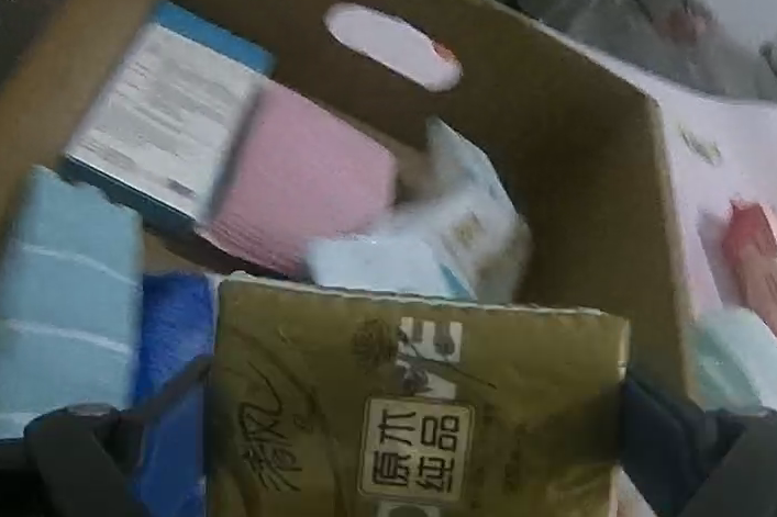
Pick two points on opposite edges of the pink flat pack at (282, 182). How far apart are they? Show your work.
Physical span ~ 7.4 cm
Endpoints: (233, 159), (372, 224)
Span in the image = sqrt((372 - 233)**2 + (224 - 159)**2) = 153 px
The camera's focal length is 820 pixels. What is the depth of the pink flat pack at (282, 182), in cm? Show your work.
Depth = focal length * physical span / span in the image = 820 * 7.4 / 153 = 39.7 cm
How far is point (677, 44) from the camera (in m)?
2.038
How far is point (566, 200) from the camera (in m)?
0.471
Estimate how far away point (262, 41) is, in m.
0.448
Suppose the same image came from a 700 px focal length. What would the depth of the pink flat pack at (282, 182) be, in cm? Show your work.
Depth = focal length * physical span / span in the image = 700 * 7.4 / 153 = 33.9 cm
